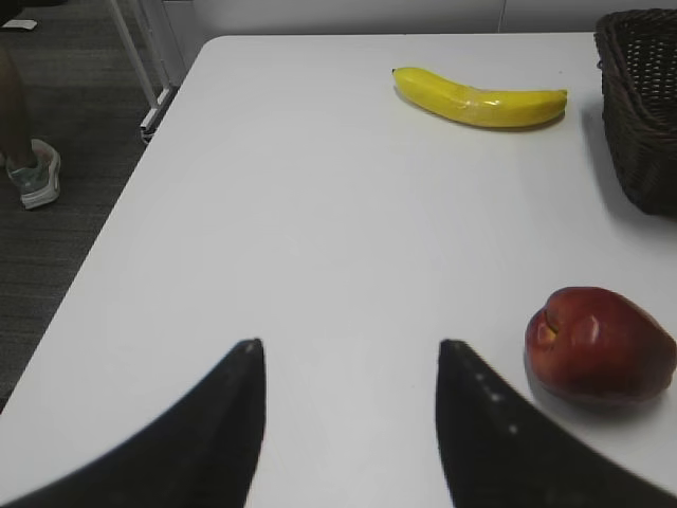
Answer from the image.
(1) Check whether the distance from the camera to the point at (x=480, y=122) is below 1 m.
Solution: yes
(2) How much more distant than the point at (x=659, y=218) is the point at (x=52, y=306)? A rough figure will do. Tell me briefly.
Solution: That's about 0.91 m.
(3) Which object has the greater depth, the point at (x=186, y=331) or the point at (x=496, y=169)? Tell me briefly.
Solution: The point at (x=496, y=169) is deeper.
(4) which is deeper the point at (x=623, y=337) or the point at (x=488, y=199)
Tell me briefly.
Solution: The point at (x=488, y=199) is deeper.
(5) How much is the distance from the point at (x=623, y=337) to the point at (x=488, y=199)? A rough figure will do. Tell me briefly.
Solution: Looks like 0.18 m.
